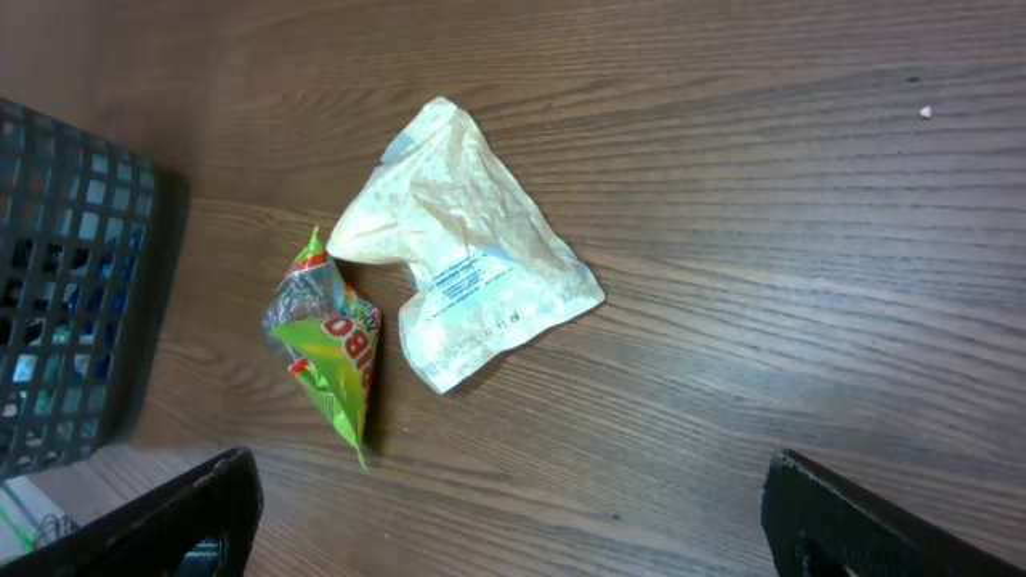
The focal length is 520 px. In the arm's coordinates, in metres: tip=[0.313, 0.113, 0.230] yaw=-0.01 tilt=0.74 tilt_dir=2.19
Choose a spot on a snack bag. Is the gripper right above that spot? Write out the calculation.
Snack bag: pixel (323, 321)
Where the gripper would land: (702, 401)
Error right in the image ≈ -0.262 m
Error up in the image ≈ 0.050 m
Image right, in the arm's axes = (cos(yaw), sin(yaw)) = (cos(-0.01), sin(-0.01)) = (1.000, -0.010)
Image up, in the arm's axes = (-sin(yaw), cos(yaw)) = (0.010, 1.000)
Move = error right × image right + error up × image up = -0.262 × (1.000, -0.010) + 0.050 × (0.010, 1.000) = (-0.262, 0.053) m
Target = tip + move = (0.313, 0.113) + (-0.262, 0.053) = (0.051, 0.166) m
Distance to move = √((-0.262)² + 0.053²) = 0.267 m
Lined up (within 0.02 m)? 0.267 ≥ 0.02, so no
